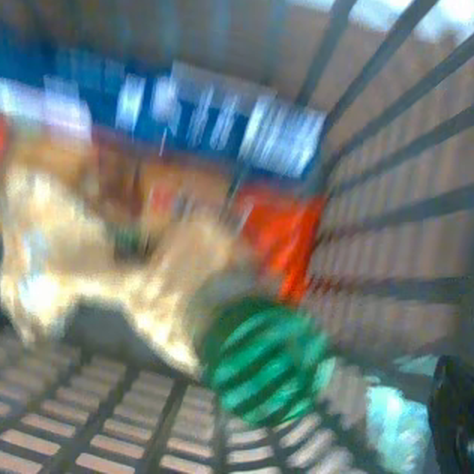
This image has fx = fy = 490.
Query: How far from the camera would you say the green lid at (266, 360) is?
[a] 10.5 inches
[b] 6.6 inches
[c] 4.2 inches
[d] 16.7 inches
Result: [a]
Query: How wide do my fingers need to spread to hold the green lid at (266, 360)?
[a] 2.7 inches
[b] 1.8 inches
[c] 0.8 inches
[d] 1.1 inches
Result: [a]
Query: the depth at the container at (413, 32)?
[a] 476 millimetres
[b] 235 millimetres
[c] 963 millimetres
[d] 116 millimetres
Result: [b]
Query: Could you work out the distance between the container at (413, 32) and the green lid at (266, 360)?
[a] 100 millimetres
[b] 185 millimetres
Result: [b]
